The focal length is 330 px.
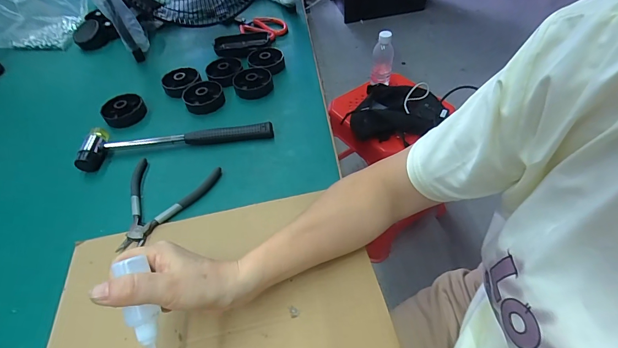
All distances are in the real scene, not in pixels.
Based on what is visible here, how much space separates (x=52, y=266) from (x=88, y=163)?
149 mm

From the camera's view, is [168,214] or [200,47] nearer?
[168,214]

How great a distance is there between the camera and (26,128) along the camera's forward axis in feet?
1.805

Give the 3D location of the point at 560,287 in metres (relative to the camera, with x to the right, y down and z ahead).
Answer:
(0.171, 0.077, 0.222)

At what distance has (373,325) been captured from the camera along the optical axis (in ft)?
1.045

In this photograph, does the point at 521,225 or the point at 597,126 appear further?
the point at 521,225

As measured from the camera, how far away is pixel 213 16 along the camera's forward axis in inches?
28.33

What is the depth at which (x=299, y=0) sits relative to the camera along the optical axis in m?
0.736

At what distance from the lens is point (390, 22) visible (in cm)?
205.1

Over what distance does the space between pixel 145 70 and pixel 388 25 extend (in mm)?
1773

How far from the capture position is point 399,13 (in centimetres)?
206.7

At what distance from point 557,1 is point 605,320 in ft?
8.501

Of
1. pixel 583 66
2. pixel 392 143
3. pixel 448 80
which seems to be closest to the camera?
pixel 583 66

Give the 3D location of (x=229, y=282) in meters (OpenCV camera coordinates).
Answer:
(-0.070, 0.095, 0.286)

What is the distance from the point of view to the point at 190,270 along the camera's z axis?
27.4cm

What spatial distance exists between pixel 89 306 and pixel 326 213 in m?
0.271

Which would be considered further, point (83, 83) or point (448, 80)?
point (448, 80)

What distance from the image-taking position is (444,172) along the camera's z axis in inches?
11.76

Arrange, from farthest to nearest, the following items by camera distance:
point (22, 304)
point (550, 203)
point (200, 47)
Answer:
1. point (200, 47)
2. point (22, 304)
3. point (550, 203)

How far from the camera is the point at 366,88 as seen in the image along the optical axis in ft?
3.043

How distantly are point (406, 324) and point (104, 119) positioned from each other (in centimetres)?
55.4

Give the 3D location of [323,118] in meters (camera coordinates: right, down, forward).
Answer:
(0.024, -0.093, 0.545)

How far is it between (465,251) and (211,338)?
3.058 ft
